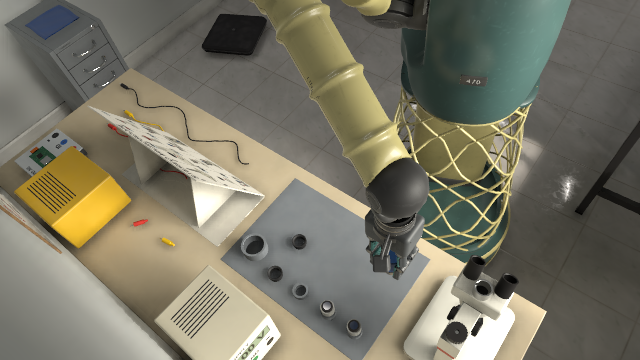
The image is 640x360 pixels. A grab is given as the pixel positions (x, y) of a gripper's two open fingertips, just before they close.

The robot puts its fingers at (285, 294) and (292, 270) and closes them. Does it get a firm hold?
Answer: No

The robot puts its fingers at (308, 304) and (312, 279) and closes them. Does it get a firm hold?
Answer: No

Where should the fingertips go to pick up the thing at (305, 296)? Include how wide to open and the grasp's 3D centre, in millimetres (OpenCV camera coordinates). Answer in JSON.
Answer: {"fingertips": [[288, 296], [312, 286]], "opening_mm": 65, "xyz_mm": [-47, 272, 1105]}

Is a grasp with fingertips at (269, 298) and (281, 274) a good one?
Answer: No

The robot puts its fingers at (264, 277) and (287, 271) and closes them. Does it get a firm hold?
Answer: Yes

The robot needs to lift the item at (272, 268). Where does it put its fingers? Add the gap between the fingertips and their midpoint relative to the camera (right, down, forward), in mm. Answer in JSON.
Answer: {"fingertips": [[264, 280], [287, 269]], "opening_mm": 62, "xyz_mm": [-110, 238, 1135]}

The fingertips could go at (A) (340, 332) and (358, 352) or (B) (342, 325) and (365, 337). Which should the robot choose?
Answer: B

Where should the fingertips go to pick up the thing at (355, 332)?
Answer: [[343, 332], [365, 329]]

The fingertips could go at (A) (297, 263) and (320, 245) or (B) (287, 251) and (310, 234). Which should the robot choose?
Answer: B

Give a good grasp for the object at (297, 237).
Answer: [[289, 248], [308, 235]]

